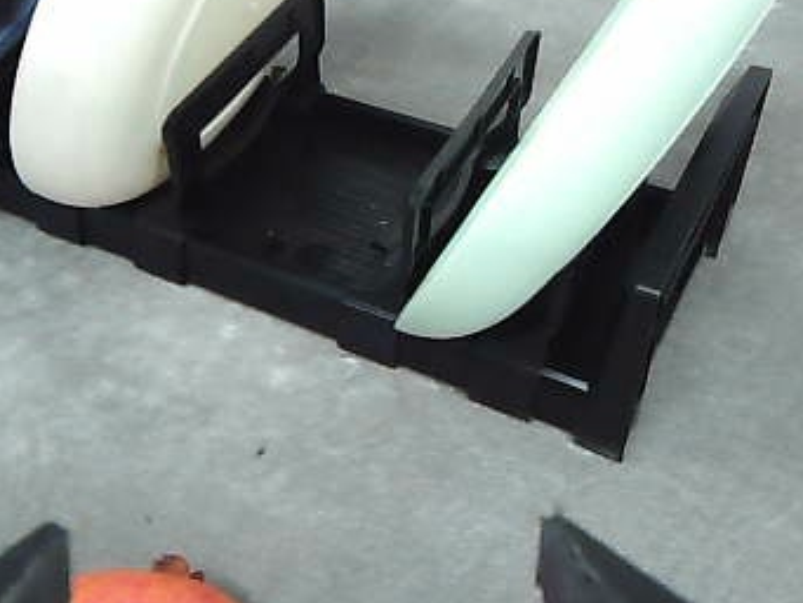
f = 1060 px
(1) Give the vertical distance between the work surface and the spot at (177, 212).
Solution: Its height is 32 mm.
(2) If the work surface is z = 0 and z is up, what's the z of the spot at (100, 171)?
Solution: It's 67 mm up.
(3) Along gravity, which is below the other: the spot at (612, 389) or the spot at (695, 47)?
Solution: The spot at (612, 389) is lower.
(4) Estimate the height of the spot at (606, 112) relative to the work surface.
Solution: It's 144 mm up.
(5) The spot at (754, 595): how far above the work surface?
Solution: It's 0 mm up.
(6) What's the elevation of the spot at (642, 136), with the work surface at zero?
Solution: Its height is 136 mm.
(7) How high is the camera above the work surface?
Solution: The camera is at 297 mm.
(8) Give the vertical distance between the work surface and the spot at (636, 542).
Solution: Its height is 0 mm.
